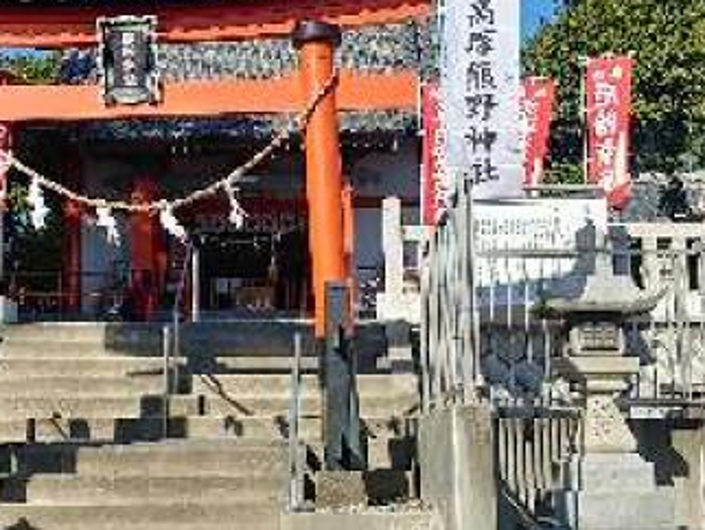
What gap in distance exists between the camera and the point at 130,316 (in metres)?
21.5

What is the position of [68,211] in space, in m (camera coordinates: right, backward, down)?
(-5.10, -22.78, -0.96)

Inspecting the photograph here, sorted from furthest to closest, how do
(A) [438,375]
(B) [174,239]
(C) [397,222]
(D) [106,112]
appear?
(B) [174,239] → (C) [397,222] → (D) [106,112] → (A) [438,375]

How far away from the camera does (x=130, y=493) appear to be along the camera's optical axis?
31.4 feet

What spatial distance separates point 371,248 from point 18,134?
651cm

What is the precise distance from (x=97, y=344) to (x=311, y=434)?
399 centimetres

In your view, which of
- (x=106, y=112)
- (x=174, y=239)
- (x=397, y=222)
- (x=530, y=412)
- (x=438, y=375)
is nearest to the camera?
(x=438, y=375)

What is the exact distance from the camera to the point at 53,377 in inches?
512

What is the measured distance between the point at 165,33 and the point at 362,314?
6.76 metres

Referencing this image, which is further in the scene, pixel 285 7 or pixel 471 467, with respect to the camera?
pixel 285 7

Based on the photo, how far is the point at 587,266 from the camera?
569 inches

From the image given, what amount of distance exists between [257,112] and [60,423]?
11.9 feet

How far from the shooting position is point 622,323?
9841mm

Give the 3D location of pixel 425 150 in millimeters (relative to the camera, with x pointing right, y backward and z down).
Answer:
(981, -17436, -1552)

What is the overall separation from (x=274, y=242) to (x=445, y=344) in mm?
16201

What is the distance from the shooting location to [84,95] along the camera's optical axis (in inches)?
512

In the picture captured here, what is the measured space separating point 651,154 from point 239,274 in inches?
434

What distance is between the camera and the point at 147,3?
41.9 ft

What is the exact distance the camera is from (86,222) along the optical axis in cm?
2274

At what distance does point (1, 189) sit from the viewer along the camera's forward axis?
18.5 m

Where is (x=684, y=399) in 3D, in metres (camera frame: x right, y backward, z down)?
(2.42, -9.82, 0.98)

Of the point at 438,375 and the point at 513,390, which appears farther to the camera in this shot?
the point at 513,390

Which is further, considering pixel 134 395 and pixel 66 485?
pixel 134 395
